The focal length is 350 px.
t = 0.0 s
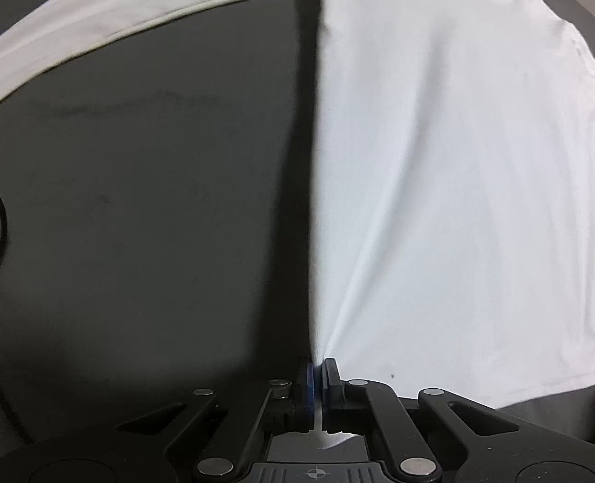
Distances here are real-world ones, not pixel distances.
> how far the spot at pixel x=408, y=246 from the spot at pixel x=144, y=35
The distance is about 177 mm.
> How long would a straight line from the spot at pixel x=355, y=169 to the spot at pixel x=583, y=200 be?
I'd say 176 mm.
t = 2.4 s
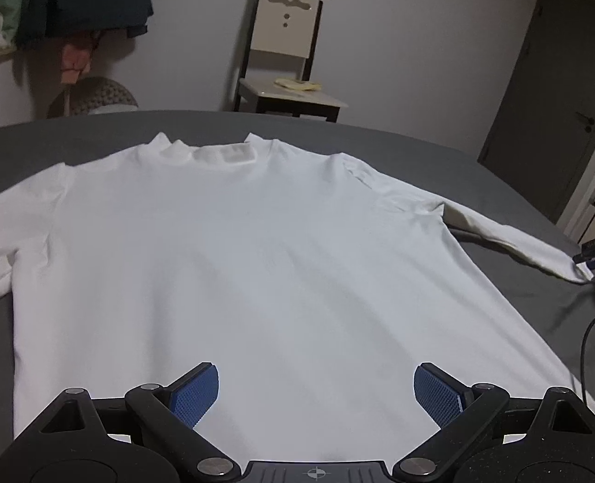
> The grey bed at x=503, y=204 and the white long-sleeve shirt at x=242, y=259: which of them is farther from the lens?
The farther one is the grey bed.
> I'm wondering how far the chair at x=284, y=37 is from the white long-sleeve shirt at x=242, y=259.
~1685 mm
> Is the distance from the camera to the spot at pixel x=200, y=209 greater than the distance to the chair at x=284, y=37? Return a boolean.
False
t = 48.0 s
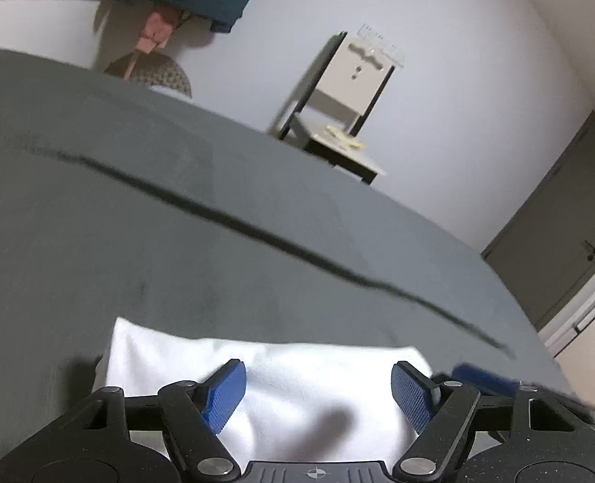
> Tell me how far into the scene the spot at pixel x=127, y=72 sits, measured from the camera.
The camera is 1266 mm from the spot at pixel x=127, y=72.
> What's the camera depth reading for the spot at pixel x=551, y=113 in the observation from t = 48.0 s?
Roughly 2063 mm.
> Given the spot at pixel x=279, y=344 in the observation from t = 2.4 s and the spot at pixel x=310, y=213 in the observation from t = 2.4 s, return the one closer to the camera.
I'd say the spot at pixel x=279, y=344 in the observation from t = 2.4 s.
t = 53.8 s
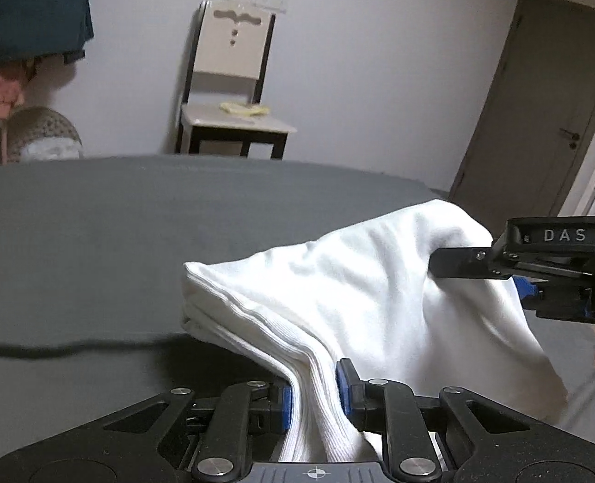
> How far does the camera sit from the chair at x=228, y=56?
Depth: 1441 mm.
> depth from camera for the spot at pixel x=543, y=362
Estimated at 149 mm.
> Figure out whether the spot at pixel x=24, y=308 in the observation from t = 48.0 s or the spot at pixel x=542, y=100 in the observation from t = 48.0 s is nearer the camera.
Closer: the spot at pixel x=24, y=308 in the observation from t = 48.0 s
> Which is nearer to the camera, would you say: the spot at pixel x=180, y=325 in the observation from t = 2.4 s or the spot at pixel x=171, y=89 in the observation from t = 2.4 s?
It looks like the spot at pixel x=180, y=325 in the observation from t = 2.4 s is nearer.
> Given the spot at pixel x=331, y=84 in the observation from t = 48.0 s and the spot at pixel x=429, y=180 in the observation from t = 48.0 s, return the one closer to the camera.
Closer: the spot at pixel x=331, y=84 in the observation from t = 48.0 s
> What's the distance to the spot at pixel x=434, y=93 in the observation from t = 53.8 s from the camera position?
Somewhere near 2040 mm.
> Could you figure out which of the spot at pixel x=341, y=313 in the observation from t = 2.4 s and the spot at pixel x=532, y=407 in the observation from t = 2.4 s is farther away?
The spot at pixel x=341, y=313 in the observation from t = 2.4 s is more distant.
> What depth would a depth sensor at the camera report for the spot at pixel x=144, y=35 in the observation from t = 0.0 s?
The depth is 152 mm.
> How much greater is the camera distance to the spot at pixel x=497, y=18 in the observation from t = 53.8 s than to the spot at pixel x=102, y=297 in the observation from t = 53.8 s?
It's 1623 mm deeper.
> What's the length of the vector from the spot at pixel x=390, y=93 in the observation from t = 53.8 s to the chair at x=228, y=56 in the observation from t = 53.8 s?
roughly 1016 mm
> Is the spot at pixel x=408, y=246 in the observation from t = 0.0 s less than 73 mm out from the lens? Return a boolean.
False
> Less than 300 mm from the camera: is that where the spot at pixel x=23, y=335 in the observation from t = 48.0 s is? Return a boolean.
True
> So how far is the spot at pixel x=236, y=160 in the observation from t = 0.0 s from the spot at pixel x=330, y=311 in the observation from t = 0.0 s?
Just about 75 mm.
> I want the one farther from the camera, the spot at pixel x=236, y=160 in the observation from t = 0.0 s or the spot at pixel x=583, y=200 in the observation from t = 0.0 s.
It would be the spot at pixel x=583, y=200 in the observation from t = 0.0 s.
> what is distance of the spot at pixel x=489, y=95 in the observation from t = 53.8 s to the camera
That's 2173 mm.
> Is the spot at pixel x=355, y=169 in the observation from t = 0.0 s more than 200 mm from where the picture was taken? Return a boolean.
False
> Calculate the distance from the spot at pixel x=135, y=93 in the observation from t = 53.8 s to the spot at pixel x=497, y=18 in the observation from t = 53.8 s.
That's roughly 2486 mm.
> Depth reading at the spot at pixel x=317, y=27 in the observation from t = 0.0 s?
Around 171 mm.
